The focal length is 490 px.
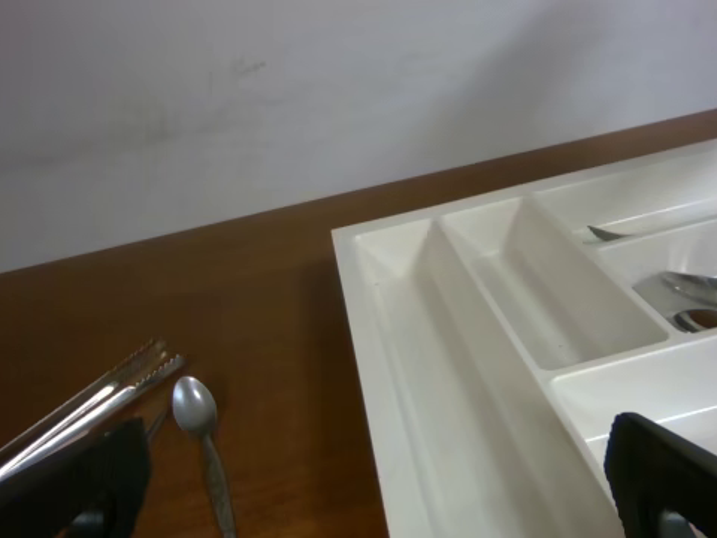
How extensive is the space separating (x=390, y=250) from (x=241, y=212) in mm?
272

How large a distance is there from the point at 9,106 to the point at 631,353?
637 millimetres

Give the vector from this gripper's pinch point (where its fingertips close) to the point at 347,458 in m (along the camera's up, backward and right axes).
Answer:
(-0.080, -0.197, -0.010)

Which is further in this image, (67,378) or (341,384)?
(67,378)

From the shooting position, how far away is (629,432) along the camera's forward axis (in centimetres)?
8.6

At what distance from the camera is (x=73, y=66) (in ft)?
1.73

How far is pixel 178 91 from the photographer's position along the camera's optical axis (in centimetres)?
54.9

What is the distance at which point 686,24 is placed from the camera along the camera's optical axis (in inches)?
22.49

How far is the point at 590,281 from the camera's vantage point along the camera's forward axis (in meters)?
0.32

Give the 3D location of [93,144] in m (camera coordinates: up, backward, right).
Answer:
(0.143, -0.566, -0.303)

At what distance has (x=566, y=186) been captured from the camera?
1.389 ft

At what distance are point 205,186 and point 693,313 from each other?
1.713 ft

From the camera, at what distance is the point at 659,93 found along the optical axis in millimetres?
609

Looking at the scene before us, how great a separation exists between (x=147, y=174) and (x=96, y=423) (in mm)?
331

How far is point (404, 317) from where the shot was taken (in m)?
0.39

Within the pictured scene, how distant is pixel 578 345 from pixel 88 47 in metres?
0.56

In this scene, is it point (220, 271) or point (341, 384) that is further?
point (220, 271)

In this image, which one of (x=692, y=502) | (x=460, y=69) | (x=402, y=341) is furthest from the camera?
(x=460, y=69)

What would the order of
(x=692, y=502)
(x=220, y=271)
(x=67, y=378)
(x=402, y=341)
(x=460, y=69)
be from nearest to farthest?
(x=692, y=502)
(x=402, y=341)
(x=67, y=378)
(x=220, y=271)
(x=460, y=69)

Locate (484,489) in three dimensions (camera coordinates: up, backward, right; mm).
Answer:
(-118, -257, 68)

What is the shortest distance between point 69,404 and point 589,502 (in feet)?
1.17

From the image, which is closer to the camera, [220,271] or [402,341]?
[402,341]

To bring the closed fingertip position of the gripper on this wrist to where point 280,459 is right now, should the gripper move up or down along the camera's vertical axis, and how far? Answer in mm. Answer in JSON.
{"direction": "down", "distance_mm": 84}

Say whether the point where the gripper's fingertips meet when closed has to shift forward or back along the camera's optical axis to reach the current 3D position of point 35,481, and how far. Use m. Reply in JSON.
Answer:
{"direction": "back", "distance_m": 0.026}

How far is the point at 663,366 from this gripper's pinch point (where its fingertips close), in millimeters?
226

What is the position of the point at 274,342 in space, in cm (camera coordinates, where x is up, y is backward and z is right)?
(-6.0, -39.9, -6.8)

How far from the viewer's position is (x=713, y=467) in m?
0.07
